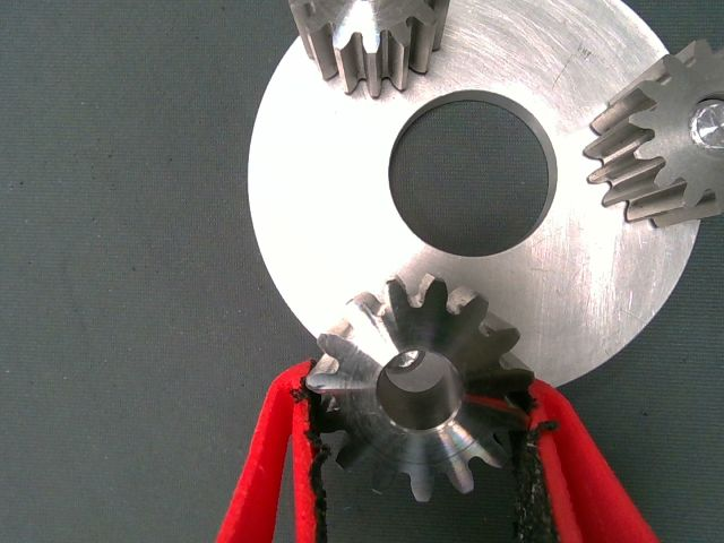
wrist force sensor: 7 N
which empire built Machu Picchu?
The Inca Empire
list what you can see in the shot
Three metal gears, a silver metal plate, two red gripper fingers and a dark grey surface.
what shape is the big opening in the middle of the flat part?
Round
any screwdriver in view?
No, there's no screwdriver in view.
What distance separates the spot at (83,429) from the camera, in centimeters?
The distance between the camera and the spot at (83,429) comes out to 14.6 centimetres.
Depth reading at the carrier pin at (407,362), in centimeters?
The carrier pin at (407,362) sits 8.9 centimetres from the camera.
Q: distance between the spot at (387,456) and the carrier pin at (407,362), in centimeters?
The straight-line distance between the spot at (387,456) and the carrier pin at (407,362) is 1.8 centimetres.
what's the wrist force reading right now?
The wrist force sensor reads 7 N.
